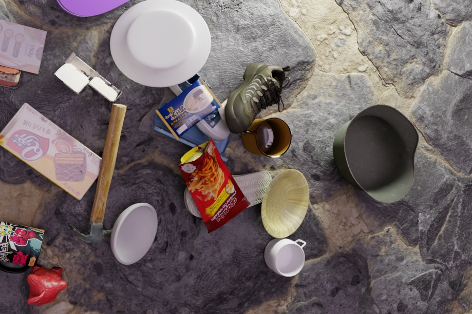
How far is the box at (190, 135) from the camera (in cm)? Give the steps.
Edge pixels: (153, 118), (226, 148)
Actual span across the view ≈ 19.7 cm
Span in pixels = √((226 - 153)² + (148 - 118)²) = 79 px
Focal length ≈ 470 px
Distance from the camera = focal length · actual span / span in pixels = 470 · 19.7 / 79 = 117.2 cm
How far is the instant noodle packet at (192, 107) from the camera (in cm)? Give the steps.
Edge pixels: (163, 122), (210, 88)
Actual span across the view ≈ 13.8 cm
Span in pixels = √((210 - 163)² + (122 - 88)²) = 58 px
Distance from the camera = focal length · actual span / span in pixels = 470 · 13.8 / 58 = 111.8 cm
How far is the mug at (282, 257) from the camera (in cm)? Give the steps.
Edge pixels: (263, 257), (305, 257)
Actual span across the view ≈ 11.0 cm
Span in pixels = 305 - 263 = 42 px
Distance from the camera = focal length · actual span / span in pixels = 470 · 11.0 / 42 = 123.1 cm
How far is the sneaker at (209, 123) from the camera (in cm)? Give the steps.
Edge pixels: (186, 81), (227, 138)
Actual span across the view ≈ 17.5 cm
Span in pixels = √((227 - 186)² + (138 - 81)²) = 70 px
Distance from the camera = focal length · actual span / span in pixels = 470 · 17.5 / 70 = 117.5 cm
